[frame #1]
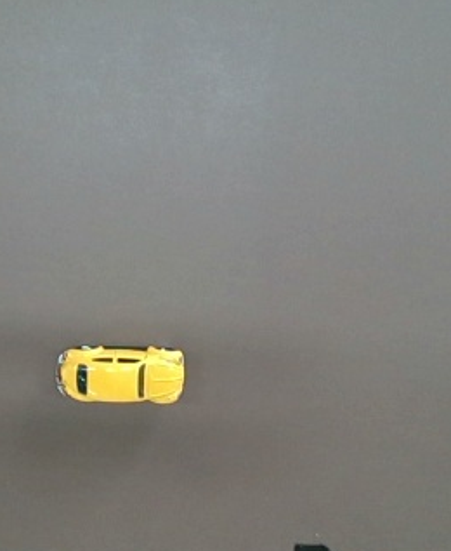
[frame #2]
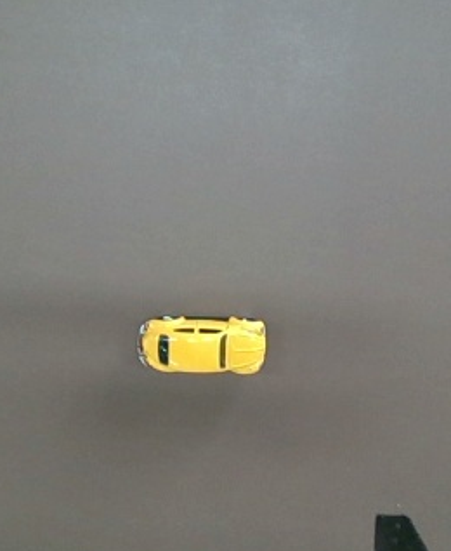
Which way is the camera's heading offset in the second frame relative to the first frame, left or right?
left
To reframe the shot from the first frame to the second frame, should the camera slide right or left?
left
